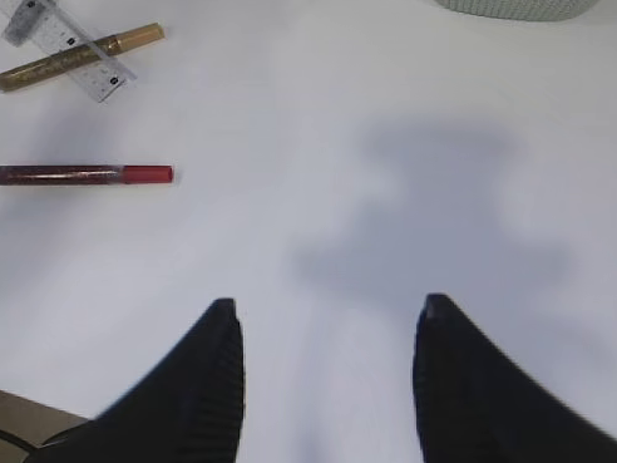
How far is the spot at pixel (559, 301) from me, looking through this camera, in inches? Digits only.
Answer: 15.5
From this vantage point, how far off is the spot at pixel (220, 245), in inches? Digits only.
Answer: 17.0
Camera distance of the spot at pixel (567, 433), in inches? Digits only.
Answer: 2.9
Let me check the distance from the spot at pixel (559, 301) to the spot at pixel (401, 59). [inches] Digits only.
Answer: 8.0
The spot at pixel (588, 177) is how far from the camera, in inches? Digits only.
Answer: 16.1
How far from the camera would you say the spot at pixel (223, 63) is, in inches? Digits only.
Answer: 18.3
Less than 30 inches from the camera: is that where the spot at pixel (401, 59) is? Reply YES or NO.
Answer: YES
